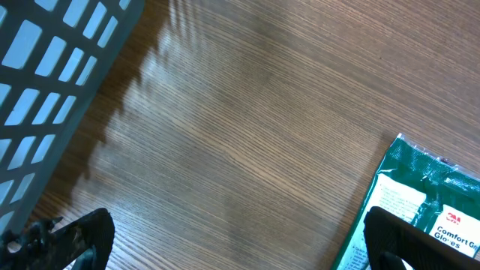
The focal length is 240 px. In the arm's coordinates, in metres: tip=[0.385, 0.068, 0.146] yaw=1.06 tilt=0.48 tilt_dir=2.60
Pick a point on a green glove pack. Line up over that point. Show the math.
Green glove pack: pixel (424, 188)
Going straight down, the gripper lands at: (237, 171)
Error right in the picture ≈ 0.193 m
Error up in the picture ≈ -0.015 m
Picture right, in the arm's axes = (cos(yaw), sin(yaw)) = (cos(1.06), sin(1.06)) = (0.489, 0.872)
Picture up, in the arm's axes = (-sin(yaw), cos(yaw)) = (-0.872, 0.489)
Move = error right · picture right + error up · picture up = 0.193 · (0.489, 0.872) + (-0.015) · (-0.872, 0.489) = (0.107, 0.161) m
New position = tip + move = (0.385, 0.068) + (0.107, 0.161) = (0.492, 0.229) m
Distance to move = √(0.107² + 0.161²) = 0.193 m
Already lined up (within 0.02 m)? 0.193 ≥ 0.02, so no
